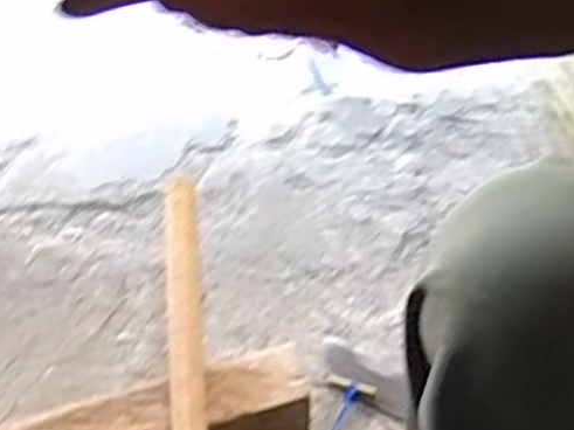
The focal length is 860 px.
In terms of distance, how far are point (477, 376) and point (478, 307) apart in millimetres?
23

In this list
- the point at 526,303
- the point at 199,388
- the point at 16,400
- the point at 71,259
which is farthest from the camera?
the point at 71,259

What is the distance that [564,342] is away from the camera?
0.909 feet

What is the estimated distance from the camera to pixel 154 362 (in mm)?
818

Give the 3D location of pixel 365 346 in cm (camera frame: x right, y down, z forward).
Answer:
(7.3, 12.4, 81.5)

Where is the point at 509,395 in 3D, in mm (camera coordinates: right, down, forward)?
(72, 58, 281)

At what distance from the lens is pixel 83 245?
2.931 feet

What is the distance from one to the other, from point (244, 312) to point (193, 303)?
0.456 feet

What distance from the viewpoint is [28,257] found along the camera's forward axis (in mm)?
896

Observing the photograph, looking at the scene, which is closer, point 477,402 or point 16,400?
point 477,402

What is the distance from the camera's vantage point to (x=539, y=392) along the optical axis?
0.280m

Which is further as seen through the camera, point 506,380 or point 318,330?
point 318,330

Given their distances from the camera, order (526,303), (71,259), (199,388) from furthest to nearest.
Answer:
(71,259) → (199,388) → (526,303)

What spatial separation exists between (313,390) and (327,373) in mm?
23

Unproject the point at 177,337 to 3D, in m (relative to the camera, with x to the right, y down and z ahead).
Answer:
(-0.089, 0.099, 0.698)

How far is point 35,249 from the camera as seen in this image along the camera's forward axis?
898mm

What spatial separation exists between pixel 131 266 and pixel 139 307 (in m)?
0.050

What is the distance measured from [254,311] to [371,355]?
12.3 centimetres

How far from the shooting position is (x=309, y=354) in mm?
816

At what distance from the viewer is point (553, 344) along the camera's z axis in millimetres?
278

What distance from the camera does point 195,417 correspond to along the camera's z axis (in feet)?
2.173

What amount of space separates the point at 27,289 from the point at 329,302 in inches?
12.06
